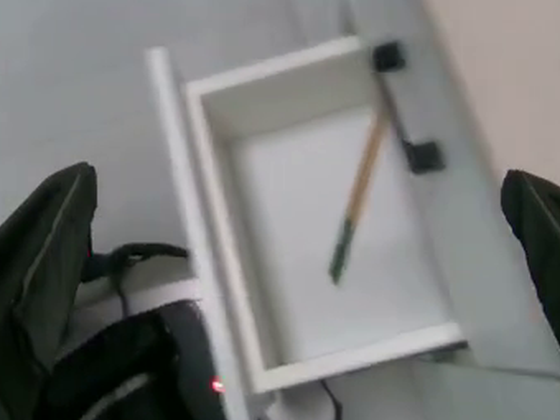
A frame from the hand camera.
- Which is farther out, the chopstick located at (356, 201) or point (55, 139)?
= point (55, 139)
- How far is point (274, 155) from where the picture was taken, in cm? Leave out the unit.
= 69.5
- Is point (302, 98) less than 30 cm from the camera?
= Nope.
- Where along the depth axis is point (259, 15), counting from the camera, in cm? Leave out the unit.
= 116.6
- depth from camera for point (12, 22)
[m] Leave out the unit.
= 1.274
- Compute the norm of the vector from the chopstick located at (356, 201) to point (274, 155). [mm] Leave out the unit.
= 120
